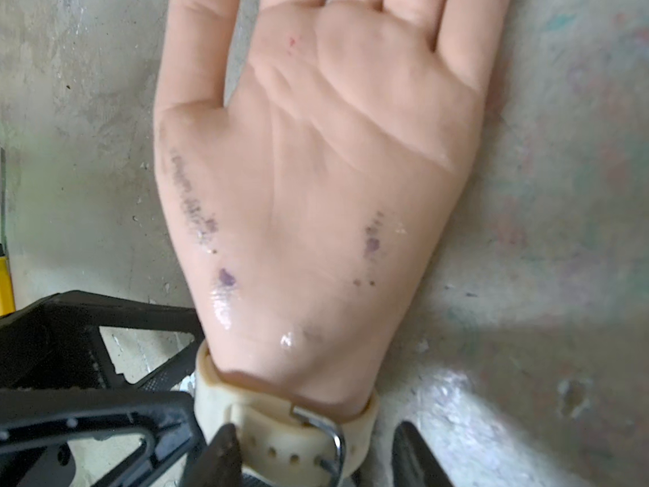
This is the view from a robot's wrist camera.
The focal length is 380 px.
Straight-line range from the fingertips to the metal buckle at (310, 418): 0.7 centimeters.
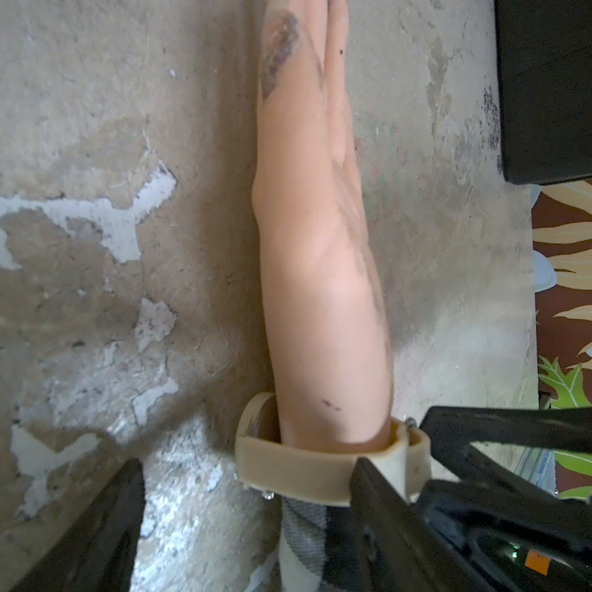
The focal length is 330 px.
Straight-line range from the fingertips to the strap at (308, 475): 1.7 centimeters.
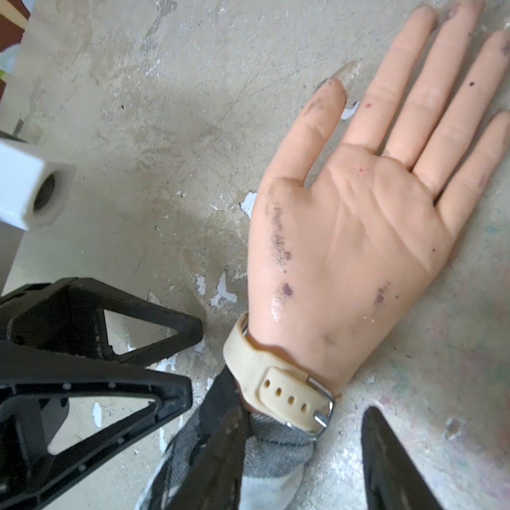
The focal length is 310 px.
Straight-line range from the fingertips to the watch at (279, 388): 2.9 centimeters.
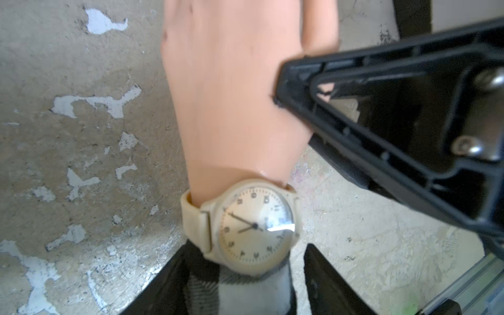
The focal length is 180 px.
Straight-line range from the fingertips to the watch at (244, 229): 3.3 centimeters.
